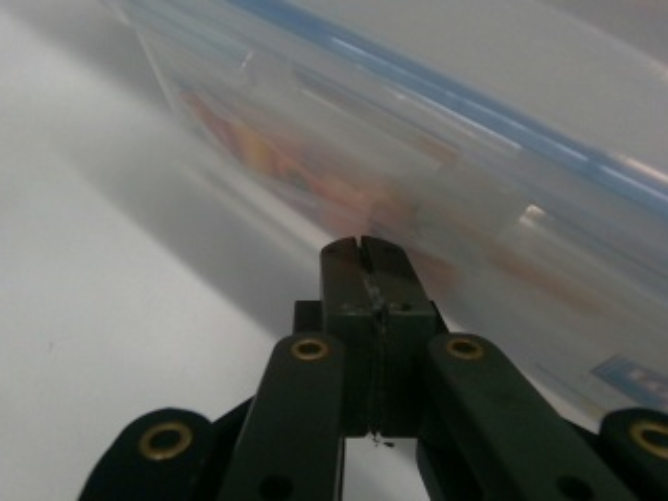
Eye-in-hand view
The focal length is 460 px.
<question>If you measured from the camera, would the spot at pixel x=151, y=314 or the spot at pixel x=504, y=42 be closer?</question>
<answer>The spot at pixel x=151, y=314.</answer>
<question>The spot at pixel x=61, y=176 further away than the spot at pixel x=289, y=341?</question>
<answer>Yes.</answer>
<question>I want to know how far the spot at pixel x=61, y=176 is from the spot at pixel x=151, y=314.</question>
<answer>7.3 centimeters.</answer>
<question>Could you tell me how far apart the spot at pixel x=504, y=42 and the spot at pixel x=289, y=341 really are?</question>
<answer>19.5 centimeters.</answer>
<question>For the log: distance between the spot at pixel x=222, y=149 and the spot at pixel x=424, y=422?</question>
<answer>12.9 centimeters.</answer>
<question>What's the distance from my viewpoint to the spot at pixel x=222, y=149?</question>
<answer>17.1 centimeters.</answer>
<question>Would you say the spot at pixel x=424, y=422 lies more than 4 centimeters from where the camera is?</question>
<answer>Yes.</answer>
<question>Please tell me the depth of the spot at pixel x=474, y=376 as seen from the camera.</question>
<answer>6.6 centimeters.</answer>
